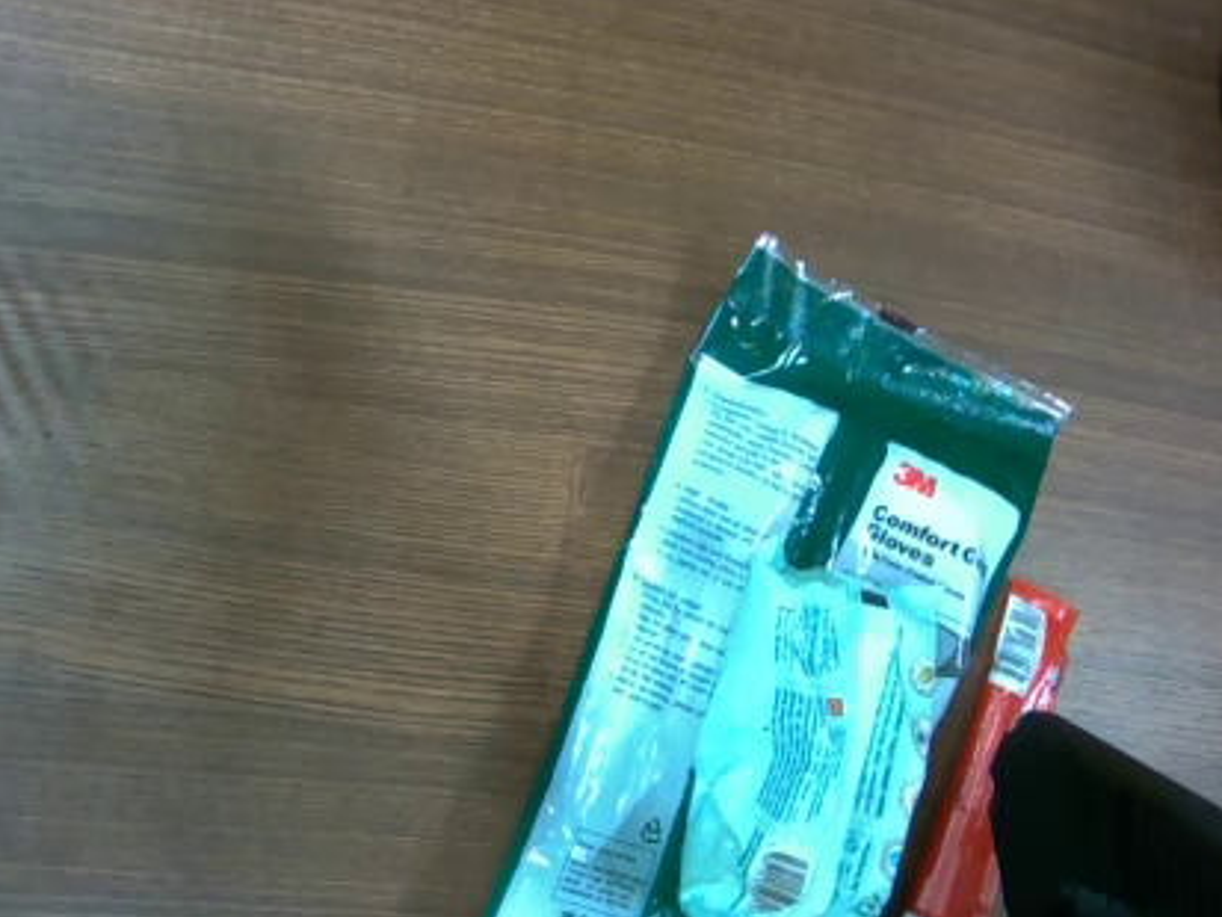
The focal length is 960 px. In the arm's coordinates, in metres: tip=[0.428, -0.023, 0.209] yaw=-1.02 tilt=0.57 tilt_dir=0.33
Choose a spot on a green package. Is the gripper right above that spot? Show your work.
Green package: at (856, 448)
Going straight down, the gripper lands at: (392, 605)
Gap right in the picture ≈ 0.154 m
Gap up in the picture ≈ 0.054 m
Picture right, in the arm's axes = (cos(yaw), sin(yaw)) = (cos(-1.02), sin(-1.02)) = (0.523, -0.852)
Picture up, in the arm's axes = (-sin(yaw), cos(yaw)) = (0.852, 0.523)
Move = gap right × picture right + gap up × picture up = 0.154 × (0.523, -0.852) + 0.054 × (0.852, 0.523) = (0.127, -0.103) m
New position = tip + move = (0.428, -0.023) + (0.127, -0.103) = (0.555, -0.126) m
Length of the move = √(0.127² + (-0.103)²) = 0.164 m
Lined up (within 0.02 m)? 0.164 ≥ 0.02, so no
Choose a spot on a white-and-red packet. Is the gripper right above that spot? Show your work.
White-and-red packet: at (1034, 604)
Going straight down, the gripper lands at: (392, 605)
Gap right in the picture ≈ 0.228 m
Gap up in the picture ≈ 0.001 m
Picture right, in the arm's axes = (cos(yaw), sin(yaw)) = (cos(-1.02), sin(-1.02)) = (0.523, -0.852)
Picture up, in the arm's axes = (-sin(yaw), cos(yaw)) = (0.852, 0.523)
Move = gap right × picture right + gap up × picture up = 0.228 × (0.523, -0.852) + 0.001 × (0.852, 0.523) = (0.120, -0.194) m
New position = tip + move = (0.428, -0.023) + (0.120, -0.194) = (0.548, -0.217) m
Length of the move = √(0.120² + (-0.194)²) = 0.228 m
Lined up (within 0.02 m)? 0.228 ≥ 0.02, so no
